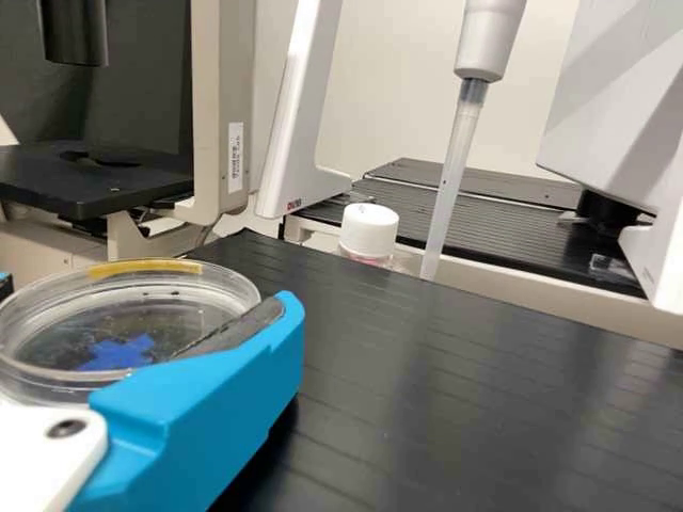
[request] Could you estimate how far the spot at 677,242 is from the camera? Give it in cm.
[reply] About 29.1 cm.
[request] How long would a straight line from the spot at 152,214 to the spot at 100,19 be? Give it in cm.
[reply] Best guess: 16.2 cm.
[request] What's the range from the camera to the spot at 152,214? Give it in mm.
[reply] It's roughly 377 mm from the lens.
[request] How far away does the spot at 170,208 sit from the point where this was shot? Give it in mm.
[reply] Close to 371 mm.
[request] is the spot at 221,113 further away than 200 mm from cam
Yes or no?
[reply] yes
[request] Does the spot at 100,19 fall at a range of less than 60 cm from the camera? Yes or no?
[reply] yes
